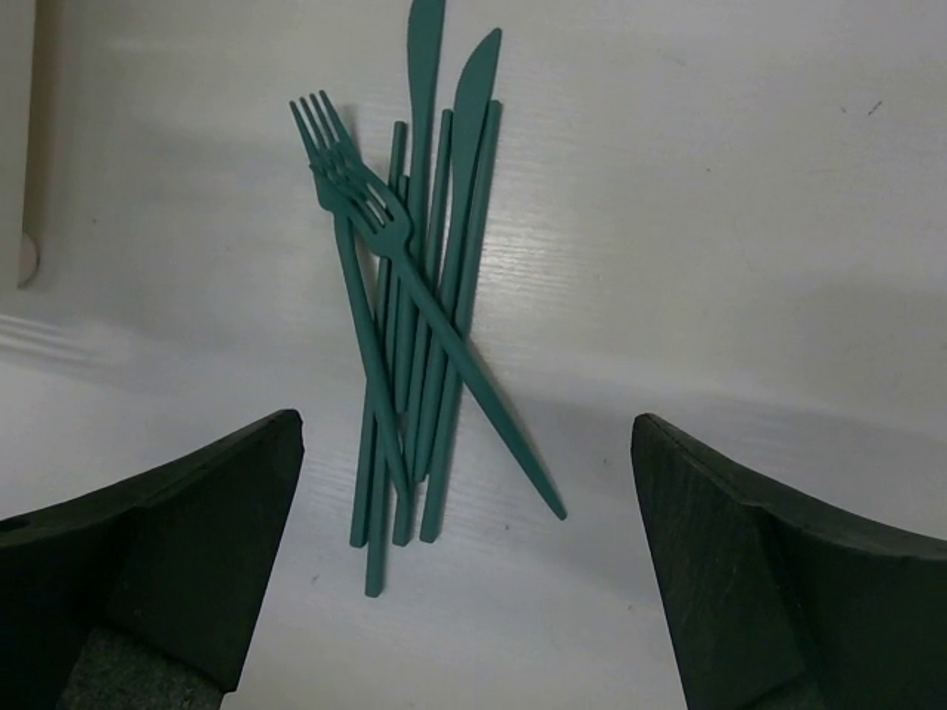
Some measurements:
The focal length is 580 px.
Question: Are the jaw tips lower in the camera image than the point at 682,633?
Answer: No.

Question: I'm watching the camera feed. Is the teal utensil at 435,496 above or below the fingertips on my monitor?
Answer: Below.

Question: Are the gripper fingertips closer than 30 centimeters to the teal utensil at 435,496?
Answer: Yes.

